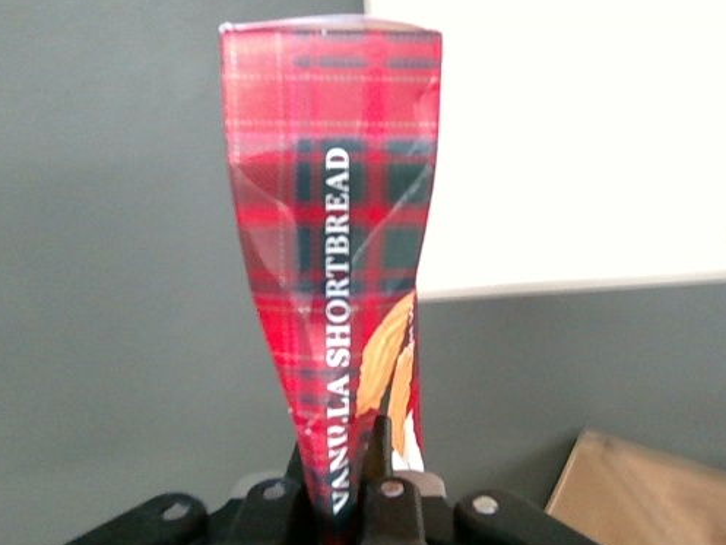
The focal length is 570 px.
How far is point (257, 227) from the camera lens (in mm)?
98

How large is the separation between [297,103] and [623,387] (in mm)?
490

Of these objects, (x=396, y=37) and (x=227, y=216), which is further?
(x=227, y=216)

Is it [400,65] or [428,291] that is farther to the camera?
[428,291]

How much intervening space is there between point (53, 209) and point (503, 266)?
1.153 ft

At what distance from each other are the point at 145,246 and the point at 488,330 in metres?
0.285

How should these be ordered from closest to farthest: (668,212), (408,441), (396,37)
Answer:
(396,37) < (408,441) < (668,212)

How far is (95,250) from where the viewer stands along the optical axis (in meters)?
0.442

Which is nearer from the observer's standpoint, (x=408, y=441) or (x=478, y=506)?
(x=478, y=506)

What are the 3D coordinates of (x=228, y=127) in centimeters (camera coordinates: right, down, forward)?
(-2.2, -2.4, 9.3)

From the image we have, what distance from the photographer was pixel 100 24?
0.398m

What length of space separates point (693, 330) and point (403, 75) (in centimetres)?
49.2

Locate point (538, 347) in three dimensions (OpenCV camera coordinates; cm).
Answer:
(15.1, 6.4, 48.2)

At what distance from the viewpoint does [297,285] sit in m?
0.100

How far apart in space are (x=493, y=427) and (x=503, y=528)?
42.0 centimetres

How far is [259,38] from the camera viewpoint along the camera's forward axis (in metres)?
0.090

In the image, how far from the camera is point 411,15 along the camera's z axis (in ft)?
1.326

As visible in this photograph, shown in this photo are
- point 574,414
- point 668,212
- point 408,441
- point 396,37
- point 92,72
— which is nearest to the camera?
point 396,37

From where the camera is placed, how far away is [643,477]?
46.0 cm

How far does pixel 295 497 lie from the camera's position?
11.6cm

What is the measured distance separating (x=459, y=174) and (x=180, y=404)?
297mm

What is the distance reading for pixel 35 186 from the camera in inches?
16.77

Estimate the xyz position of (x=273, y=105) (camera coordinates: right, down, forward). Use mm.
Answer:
(-14, -27, 92)
